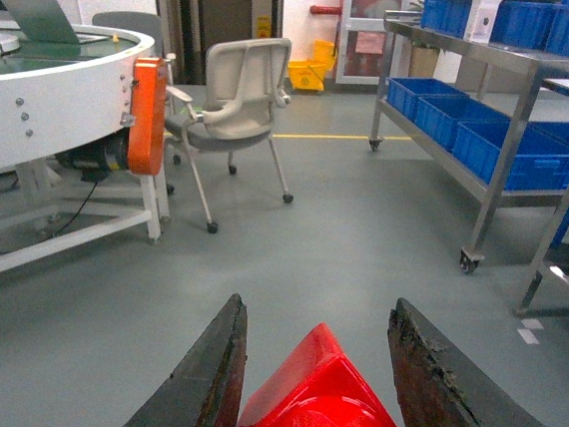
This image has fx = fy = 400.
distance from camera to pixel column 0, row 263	1.4 metres
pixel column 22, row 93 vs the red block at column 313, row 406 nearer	the red block at column 313, row 406
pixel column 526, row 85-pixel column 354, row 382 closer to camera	pixel column 354, row 382
